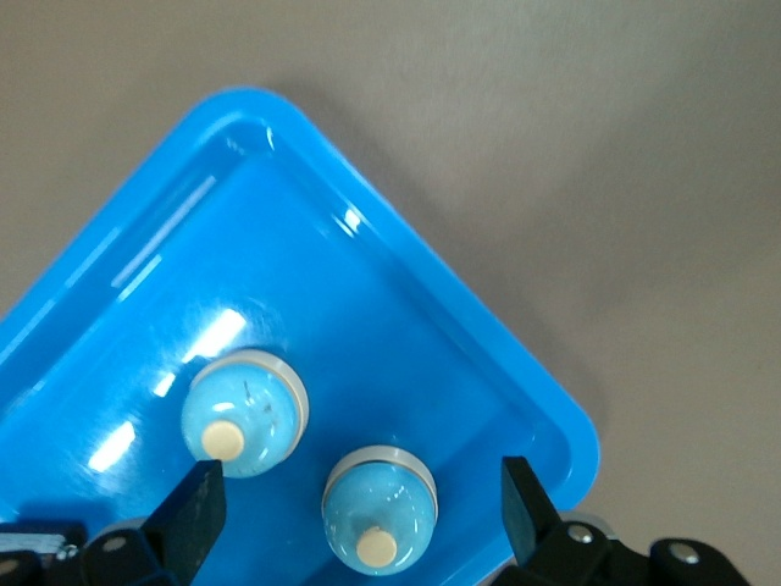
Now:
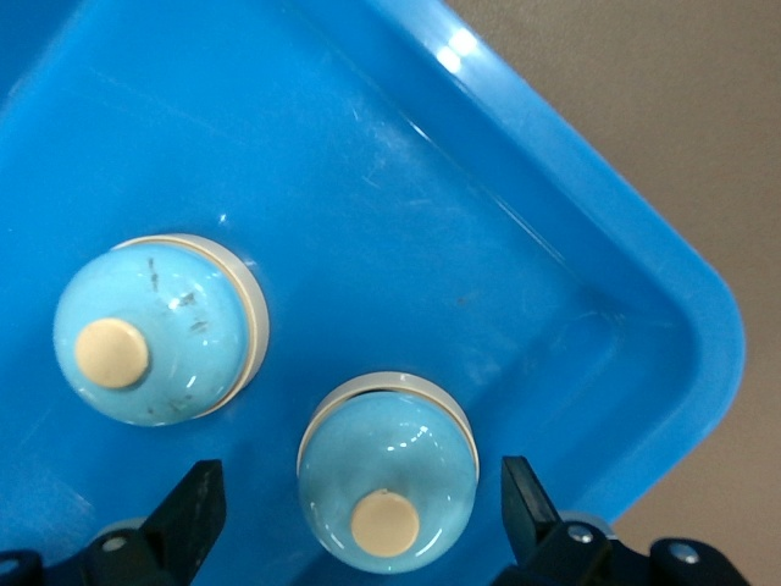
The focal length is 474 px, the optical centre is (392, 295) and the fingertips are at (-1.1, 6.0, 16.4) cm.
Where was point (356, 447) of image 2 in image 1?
[361, 498]
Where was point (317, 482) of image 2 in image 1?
[336, 518]
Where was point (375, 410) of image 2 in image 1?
[374, 475]
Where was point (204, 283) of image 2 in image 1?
[276, 397]
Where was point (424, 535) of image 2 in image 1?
[399, 554]
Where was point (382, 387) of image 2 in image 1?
[380, 459]
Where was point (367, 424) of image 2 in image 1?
[369, 483]
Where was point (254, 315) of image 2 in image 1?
[302, 410]
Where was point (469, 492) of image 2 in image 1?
[429, 528]
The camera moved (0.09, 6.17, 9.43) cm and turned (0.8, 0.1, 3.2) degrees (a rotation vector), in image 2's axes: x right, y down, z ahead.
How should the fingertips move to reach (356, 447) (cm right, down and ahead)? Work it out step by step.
Match in image 1: (361, 498)
Lens distortion: small
Corrected for the turn = (361, 498) rotated by (-0.8, -0.1, -3.2) degrees = (372, 507)
Shift in y = 507 - 447 = 60 px
Pixels from centre = 507 - 295 = 212 px
Depth = (focal length * move down - pixels from centre * move ahead) / shift = (474 * 6.17 - 212 * 9.43) / 60 = (2924.58 - 1999.16) / 60 = 925.42 / 60 = 15.4 cm
Right of the camera = (x - centre x) * depth / focal length = (356 - 392) * 15.4 / 474 = -1.2 cm
Down from the camera = (y - centre y) * depth / focal length = (447 - 295) * 15.4 / 474 = 4.9 cm
From the fingertips = (right, down, depth) - fingertips = (-1.2, 4.9, 15.4) - (-1.1, 6.0, 16.4) = (-0.1, -1.1, -1.0) cm
Would closing now pinch that exact spot? maybe
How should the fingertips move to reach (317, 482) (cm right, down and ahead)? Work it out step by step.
Match in image 1: (336, 518)
Lens distortion: small
Corrected for the turn = (336, 518) rotated by (-0.8, -0.1, -3.2) degrees = (348, 529)
Shift in y = 529 - 482 = 47 px
Pixels from centre = 529 - 295 = 234 px
Depth = (focal length * move down - pixels from centre * move ahead) / shift = (474 * 6.17 - 234 * 9.43) / 47 = (2924.58 - 2206.62) / 47 = 717.96 / 47 = 15.3 cm
Right of the camera = (x - centre x) * depth / focal length = (317 - 392) * 15.3 / 474 = -2.4 cm
Down from the camera = (y - centre y) * depth / focal length = (482 - 295) * 15.3 / 474 = 6.0 cm
From the fingertips = (right, down, depth) - fingertips = (-2.4, 6.0, 15.3) - (-1.1, 6.0, 16.4) = (-1.3, 0.0, -1.1) cm
Would closing now pinch that exact spot? yes
